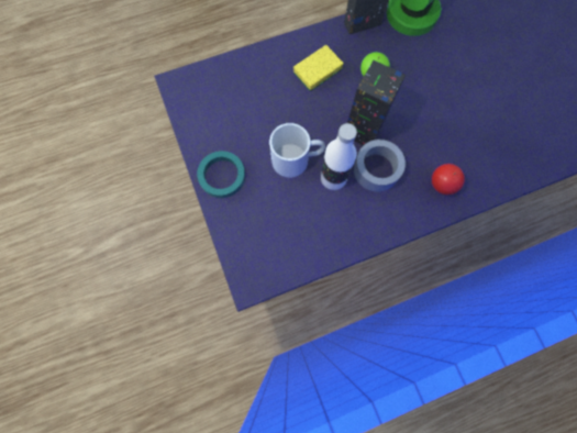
pixel (458, 163) camera depth - 92.9 cm
the bottle at (339, 158) depth - 76.1 cm
d(the sponge at (318, 68), the bottle at (339, 158)) - 31.7 cm
pixel (458, 163)–the box at (374, 100) distance - 30.5 cm
pixel (34, 346) to pixel (283, 25) dist - 171.0 cm
